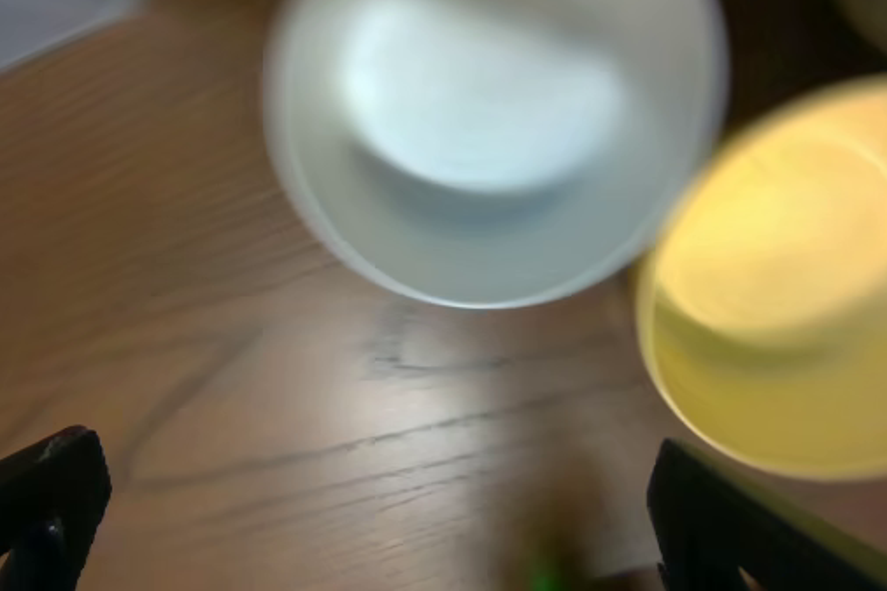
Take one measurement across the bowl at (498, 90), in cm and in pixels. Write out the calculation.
True size ≈ 15.6 cm
Edges: (267, 134), (714, 134)
Size in pixels = 714 − 267 = 447 px
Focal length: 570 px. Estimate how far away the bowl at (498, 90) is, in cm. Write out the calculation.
Distance from the camera = focal length × true size / size in pixels = 570 × 15.6 / 447 = 19.9 cm
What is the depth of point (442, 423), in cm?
23.6
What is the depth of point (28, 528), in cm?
7.6
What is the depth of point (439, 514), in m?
0.249
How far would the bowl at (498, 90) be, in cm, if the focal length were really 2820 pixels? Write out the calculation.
Distance from the camera = focal length × true size / size in pixels = 2820 × 15.6 / 447 = 98.4 cm
